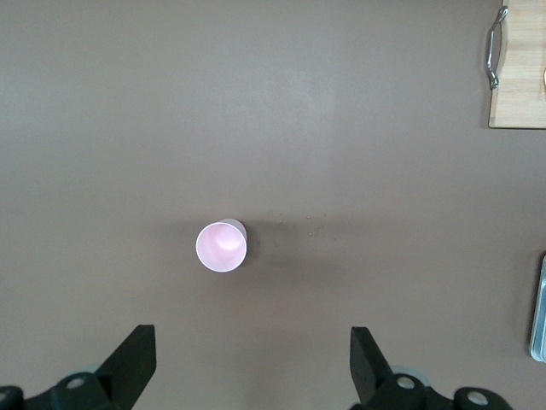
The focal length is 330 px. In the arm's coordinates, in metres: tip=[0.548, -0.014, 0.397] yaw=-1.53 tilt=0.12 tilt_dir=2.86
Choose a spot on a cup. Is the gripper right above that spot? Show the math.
Cup: pixel (220, 243)
Spot straight below the gripper: (278, 197)
Error right in the picture: about -0.100 m
Error up in the picture: about -0.075 m
Picture right, in the arm's axes = (cos(yaw), sin(yaw)) = (cos(-1.53), sin(-1.53)) = (0.041, -0.999)
Picture up, in the arm's axes = (-sin(yaw), cos(yaw)) = (0.999, 0.041)
Move = error right * picture right + error up * picture up = -0.100 * (0.041, -0.999) + (-0.075) * (0.999, 0.041) = (-0.079, 0.097) m
Target = tip + move = (0.548, -0.014) + (-0.079, 0.097) = (0.469, 0.083) m
Length of the move = sqrt((-0.079)^2 + 0.097^2) = 0.125 m
Lined up (within 0.02 m)? 0.125 >= 0.02, so no
